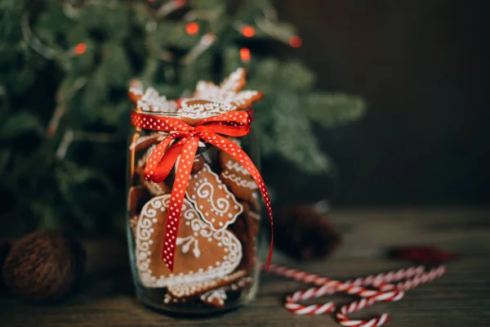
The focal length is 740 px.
Prompt: Teleop here, how wide is the ribbon bow so I can set the jaws?
1. 16 centimeters
2. 11 centimeters
3. 7 centimeters
Response: 2. 11 centimeters

Prompt: I'm about to grab the pine cone at 304,233. How wide is it?
1. 1 centimeter
2. 2 centimeters
3. 5 centimeters
4. 3 centimeters
Response: 3. 5 centimeters

Prompt: Check the length of the glass jar.
1. 16 centimeters
2. 4 centimeters
3. 8 centimeters
Response: 1. 16 centimeters

Prompt: How far do you reckon the ribbon bow at 188,157 is from the pine cone at 304,233?
1. 5 centimeters
2. 19 centimeters
3. 9 centimeters
Response: 2. 19 centimeters

